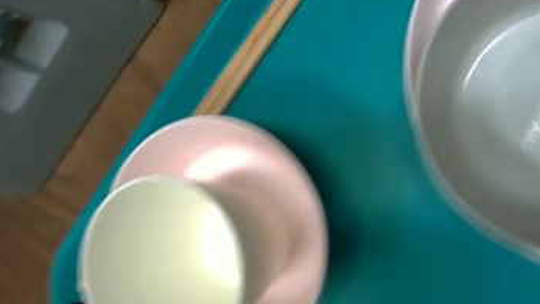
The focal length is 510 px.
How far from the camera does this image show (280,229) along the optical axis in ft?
0.749

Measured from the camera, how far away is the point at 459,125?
0.772 ft

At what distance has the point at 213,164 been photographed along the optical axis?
0.252m

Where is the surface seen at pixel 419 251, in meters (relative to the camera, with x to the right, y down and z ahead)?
(0.075, 0.050, 0.254)

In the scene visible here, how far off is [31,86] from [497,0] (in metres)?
0.239

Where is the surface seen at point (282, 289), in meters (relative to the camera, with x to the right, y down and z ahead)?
(0.006, 0.062, 0.230)

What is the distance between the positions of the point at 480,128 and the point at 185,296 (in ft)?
0.498

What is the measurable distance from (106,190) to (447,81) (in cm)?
20.1

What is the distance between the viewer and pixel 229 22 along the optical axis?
0.284m

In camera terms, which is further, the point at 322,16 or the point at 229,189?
the point at 322,16

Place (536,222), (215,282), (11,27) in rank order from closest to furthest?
1. (215,282)
2. (536,222)
3. (11,27)

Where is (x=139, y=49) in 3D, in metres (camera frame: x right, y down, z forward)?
(-0.083, -0.065, 0.318)

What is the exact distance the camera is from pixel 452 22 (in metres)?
0.210

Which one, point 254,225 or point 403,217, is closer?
point 254,225

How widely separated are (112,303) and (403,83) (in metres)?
0.173

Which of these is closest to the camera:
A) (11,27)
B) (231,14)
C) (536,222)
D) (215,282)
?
(215,282)

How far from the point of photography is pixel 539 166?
227 millimetres

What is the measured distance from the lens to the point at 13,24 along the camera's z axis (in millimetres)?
251

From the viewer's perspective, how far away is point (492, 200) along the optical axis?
0.225 m

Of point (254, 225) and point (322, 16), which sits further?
point (322, 16)

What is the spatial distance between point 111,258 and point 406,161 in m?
0.148

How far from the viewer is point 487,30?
231 mm

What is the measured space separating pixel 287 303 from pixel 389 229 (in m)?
0.068
